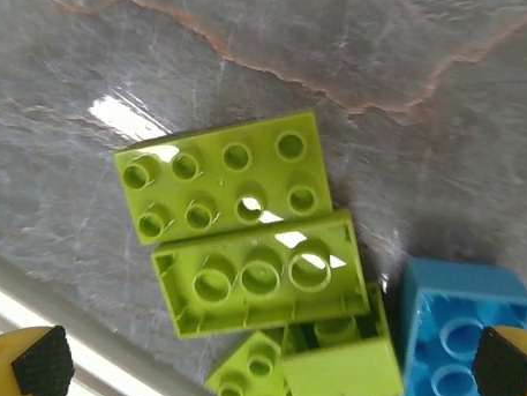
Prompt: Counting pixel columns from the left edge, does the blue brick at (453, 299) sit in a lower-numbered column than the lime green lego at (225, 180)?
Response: no

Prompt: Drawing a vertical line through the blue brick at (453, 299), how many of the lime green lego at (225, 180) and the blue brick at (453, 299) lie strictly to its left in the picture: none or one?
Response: one

